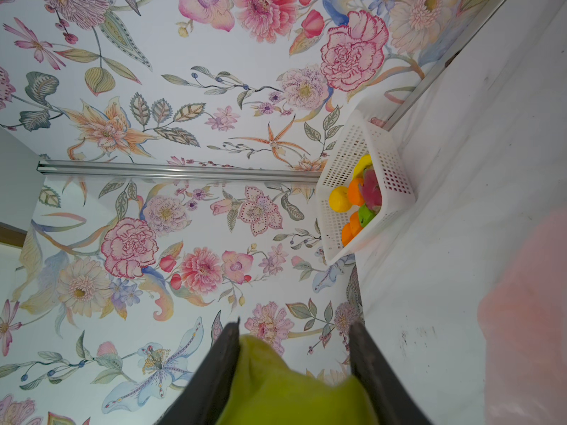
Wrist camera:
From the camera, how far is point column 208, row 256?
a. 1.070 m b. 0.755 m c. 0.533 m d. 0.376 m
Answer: b
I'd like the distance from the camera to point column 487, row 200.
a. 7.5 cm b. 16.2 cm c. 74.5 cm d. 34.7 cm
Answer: d
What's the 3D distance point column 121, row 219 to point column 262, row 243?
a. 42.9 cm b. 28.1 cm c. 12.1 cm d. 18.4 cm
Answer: a
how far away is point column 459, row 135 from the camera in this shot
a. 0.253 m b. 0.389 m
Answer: b
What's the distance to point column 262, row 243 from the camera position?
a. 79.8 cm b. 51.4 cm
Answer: a
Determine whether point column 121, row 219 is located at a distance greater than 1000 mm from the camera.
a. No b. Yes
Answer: a
